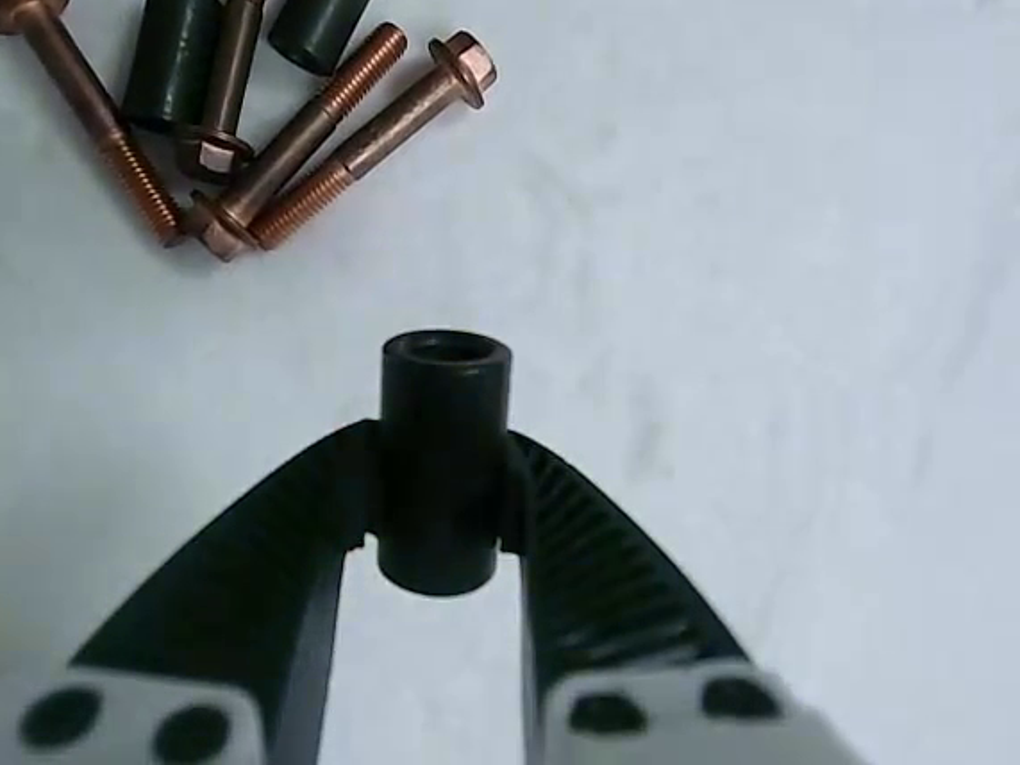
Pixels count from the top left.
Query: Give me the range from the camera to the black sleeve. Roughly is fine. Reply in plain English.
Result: Roughly 0.12 m from the viewpoint.
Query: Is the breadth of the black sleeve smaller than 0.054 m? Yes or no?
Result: yes
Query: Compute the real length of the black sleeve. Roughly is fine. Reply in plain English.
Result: Probably 0.04 m.
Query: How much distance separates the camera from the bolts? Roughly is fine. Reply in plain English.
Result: Roughly 0.20 m from the viewpoint.
